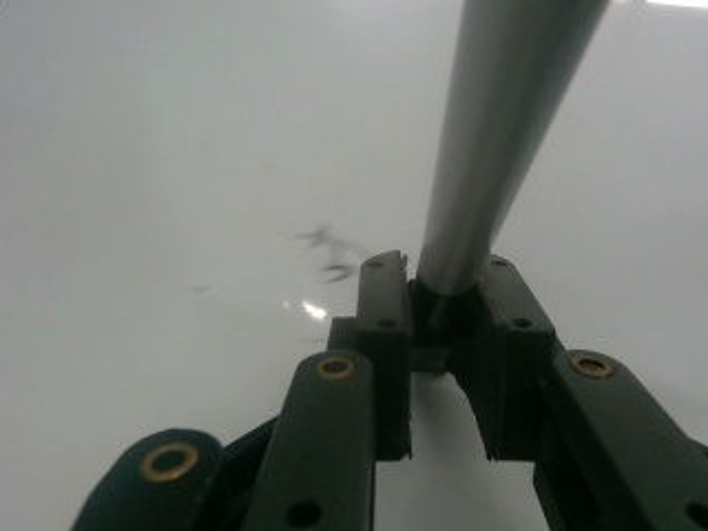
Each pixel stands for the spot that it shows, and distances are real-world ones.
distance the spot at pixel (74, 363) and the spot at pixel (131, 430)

33 mm

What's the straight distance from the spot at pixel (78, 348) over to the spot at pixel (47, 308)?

22 mm

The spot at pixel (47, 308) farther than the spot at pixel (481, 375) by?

94 mm

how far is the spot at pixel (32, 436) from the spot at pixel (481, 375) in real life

144 mm

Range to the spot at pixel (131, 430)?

152 mm

